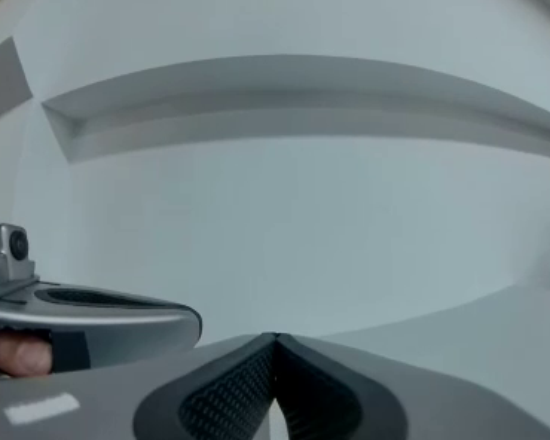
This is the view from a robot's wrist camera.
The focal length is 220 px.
1. Next, the distance between point (452, 256) and point (295, 52). In centimetres, please.
75.4 cm
2. Can you tell how far point (452, 256) is from the camera in centimetres?
59.7 cm
3. What's the distance from my viewpoint to point (295, 52) in centimetres?
48.0 cm
4. From where this photo was taken, how far away is point (235, 330) in centimetres?
57.2 cm
5. Estimate how far from the lens point (256, 327) is. In centimetres, please.
57.3 cm
6. Depth estimate for point (364, 321), please. In centimetres, please.
57.4 cm
7. Distance of point (254, 306) from the lens in centimetres?
58.0 cm
8. distance camera point (278, 232)
In centimetres, please.
60.1 cm
